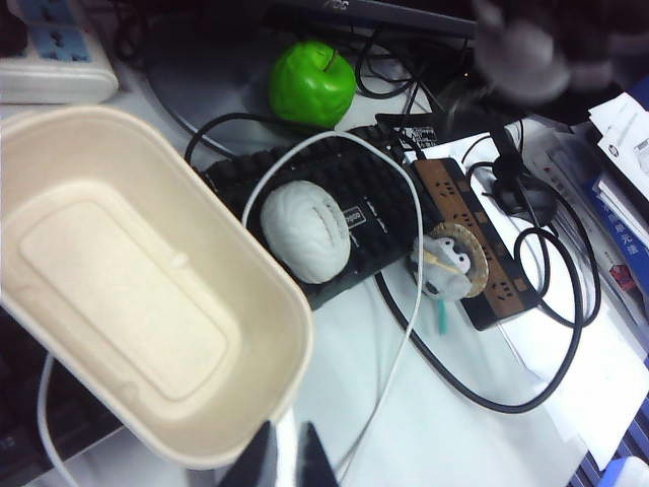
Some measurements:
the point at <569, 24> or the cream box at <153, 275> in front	The point at <569, 24>
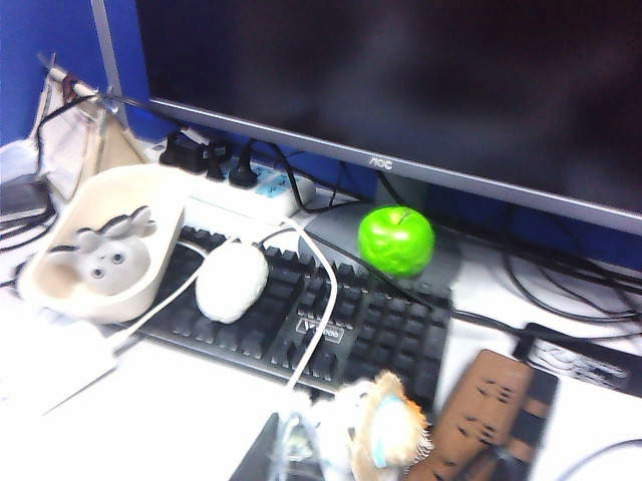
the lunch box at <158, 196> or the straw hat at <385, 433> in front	The straw hat
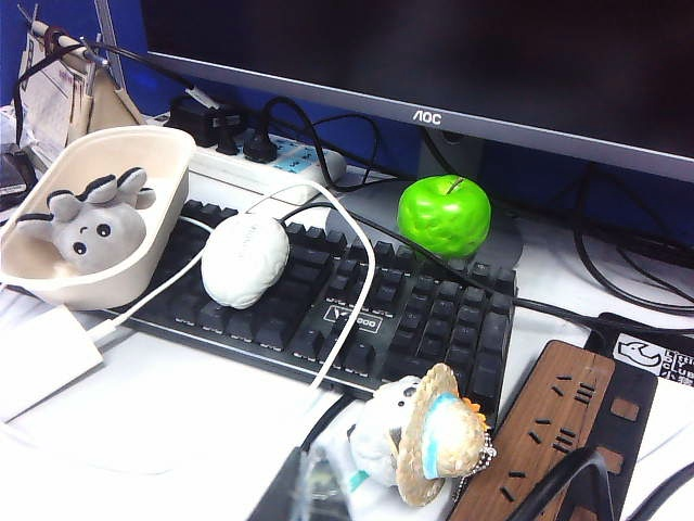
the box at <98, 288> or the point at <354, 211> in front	The box at <98, 288>
